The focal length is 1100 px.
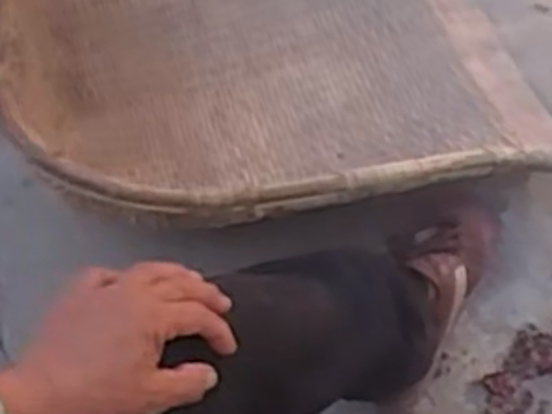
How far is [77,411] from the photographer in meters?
0.594

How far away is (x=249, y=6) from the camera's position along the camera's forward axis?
122.2 centimetres

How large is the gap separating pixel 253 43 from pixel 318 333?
506 millimetres

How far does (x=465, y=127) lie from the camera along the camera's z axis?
1084mm

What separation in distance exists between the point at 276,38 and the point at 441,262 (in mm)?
365

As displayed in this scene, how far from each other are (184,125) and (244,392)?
48.3 centimetres

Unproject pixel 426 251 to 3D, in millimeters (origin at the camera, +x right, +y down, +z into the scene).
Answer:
(133, 40, 968)

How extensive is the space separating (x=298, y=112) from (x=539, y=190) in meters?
0.260

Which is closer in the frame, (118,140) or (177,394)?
(177,394)

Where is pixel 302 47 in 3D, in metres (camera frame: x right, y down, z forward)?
(0.028, -0.173, 1.183)

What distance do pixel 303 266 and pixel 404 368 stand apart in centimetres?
12.0

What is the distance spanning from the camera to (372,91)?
3.729 ft

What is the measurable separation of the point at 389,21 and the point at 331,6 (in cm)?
6.7

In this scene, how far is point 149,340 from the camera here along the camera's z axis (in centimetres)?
62.1

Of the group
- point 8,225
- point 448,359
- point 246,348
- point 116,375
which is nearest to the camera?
point 116,375

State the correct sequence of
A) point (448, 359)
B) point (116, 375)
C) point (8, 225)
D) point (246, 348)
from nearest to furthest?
point (116, 375), point (246, 348), point (448, 359), point (8, 225)

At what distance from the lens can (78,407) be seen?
1.950 feet

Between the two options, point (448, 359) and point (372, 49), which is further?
point (372, 49)

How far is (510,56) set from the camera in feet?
3.749

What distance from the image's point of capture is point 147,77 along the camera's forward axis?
122.3 cm

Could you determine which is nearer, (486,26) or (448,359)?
(448,359)

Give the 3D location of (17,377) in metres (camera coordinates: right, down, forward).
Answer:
(-0.133, 0.088, 0.588)

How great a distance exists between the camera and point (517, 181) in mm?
1052
